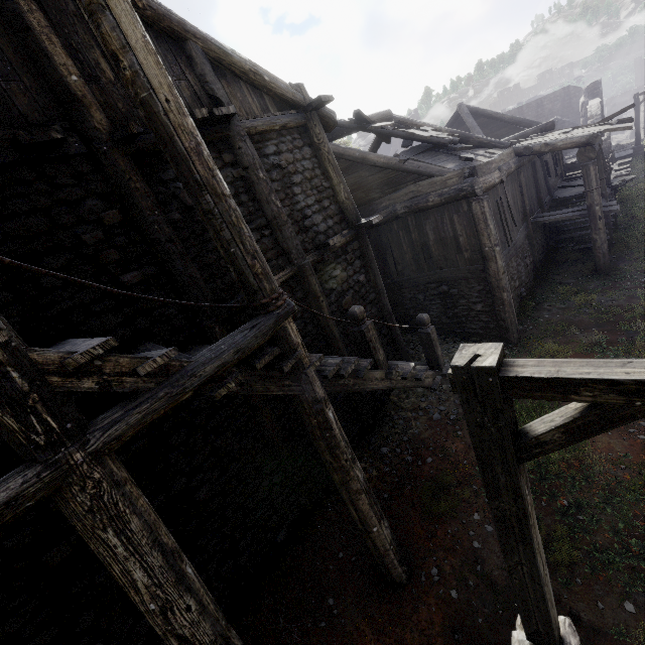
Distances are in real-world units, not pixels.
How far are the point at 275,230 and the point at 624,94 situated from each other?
276ft

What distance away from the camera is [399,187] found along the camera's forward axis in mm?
10688

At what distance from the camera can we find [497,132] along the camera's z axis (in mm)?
19531

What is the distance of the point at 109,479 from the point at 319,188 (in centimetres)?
709

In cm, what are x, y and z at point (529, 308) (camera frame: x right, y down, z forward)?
(718, -47, 1119)

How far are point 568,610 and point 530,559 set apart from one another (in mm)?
3061

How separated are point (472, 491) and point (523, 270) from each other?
8.94m

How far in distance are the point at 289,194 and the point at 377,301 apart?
12.8 feet

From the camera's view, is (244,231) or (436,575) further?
(436,575)

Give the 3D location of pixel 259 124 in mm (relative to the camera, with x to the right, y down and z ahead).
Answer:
(-1274, -4006, 6523)

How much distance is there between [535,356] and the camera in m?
9.36

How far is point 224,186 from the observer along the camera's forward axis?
3.45m

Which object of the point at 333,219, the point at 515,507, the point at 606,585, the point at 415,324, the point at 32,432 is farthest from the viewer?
the point at 415,324

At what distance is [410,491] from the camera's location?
6840mm

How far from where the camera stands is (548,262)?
1419 centimetres

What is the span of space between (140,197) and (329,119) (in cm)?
536

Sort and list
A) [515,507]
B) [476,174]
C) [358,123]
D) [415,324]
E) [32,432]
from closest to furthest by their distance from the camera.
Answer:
[32,432] < [515,507] < [476,174] < [358,123] < [415,324]

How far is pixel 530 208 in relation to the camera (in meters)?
13.4

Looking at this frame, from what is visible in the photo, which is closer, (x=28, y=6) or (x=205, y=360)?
(x=205, y=360)

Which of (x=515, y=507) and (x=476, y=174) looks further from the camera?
(x=476, y=174)

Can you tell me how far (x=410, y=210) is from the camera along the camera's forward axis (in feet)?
34.6

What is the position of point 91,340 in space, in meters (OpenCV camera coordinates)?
(-2.15, 0.16, 3.00)

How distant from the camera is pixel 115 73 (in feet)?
15.8
